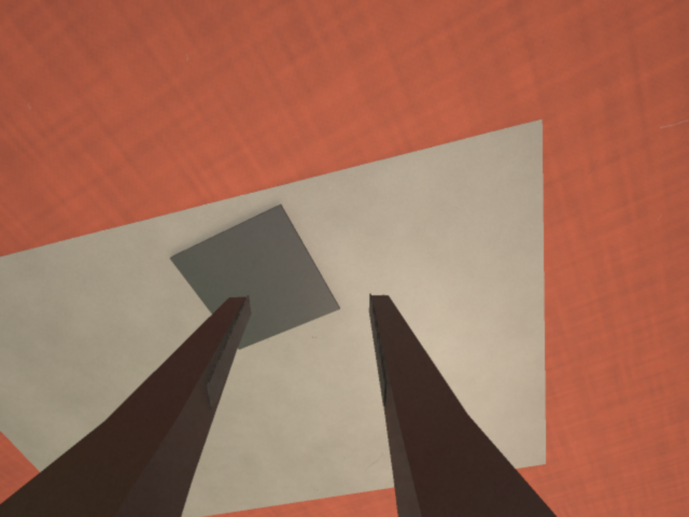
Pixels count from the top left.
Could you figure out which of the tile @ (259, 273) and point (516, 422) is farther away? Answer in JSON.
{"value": "point (516, 422)"}
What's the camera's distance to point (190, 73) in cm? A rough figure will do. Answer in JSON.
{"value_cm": 17}
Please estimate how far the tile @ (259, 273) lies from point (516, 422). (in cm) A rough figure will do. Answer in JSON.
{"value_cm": 22}
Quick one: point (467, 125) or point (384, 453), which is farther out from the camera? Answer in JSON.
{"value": "point (384, 453)"}
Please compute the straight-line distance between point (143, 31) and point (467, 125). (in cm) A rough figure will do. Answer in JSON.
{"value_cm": 16}
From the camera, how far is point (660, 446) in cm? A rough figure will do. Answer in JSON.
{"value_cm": 28}
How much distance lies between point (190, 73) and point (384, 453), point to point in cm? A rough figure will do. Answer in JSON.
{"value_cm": 29}
